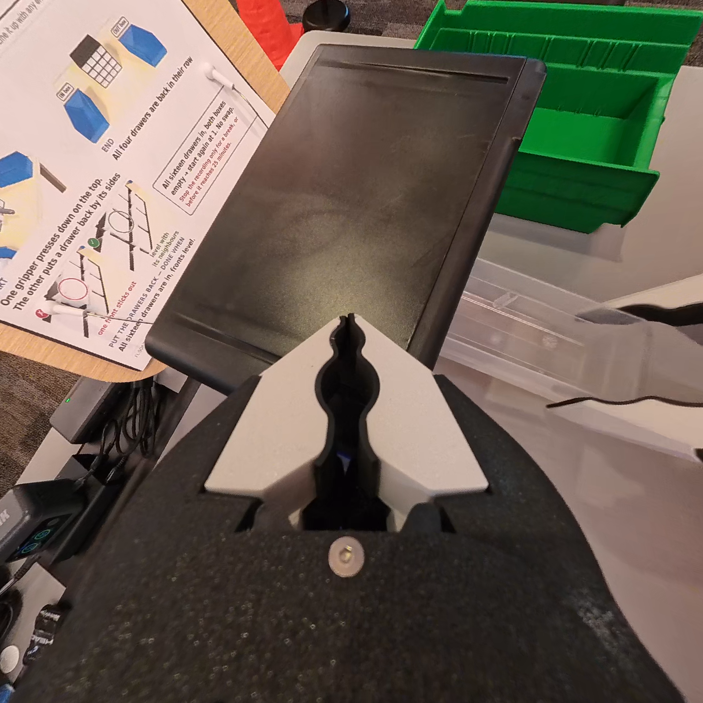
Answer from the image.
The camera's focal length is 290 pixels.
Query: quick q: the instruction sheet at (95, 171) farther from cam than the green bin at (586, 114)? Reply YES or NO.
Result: NO.
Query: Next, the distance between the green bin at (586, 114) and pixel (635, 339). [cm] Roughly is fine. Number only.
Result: 43
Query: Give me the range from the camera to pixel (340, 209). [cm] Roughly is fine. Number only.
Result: 17
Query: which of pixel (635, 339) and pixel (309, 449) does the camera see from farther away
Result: pixel (635, 339)
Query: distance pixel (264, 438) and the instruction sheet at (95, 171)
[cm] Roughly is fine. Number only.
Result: 28
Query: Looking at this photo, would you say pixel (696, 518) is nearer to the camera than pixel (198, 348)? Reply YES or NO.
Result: NO.
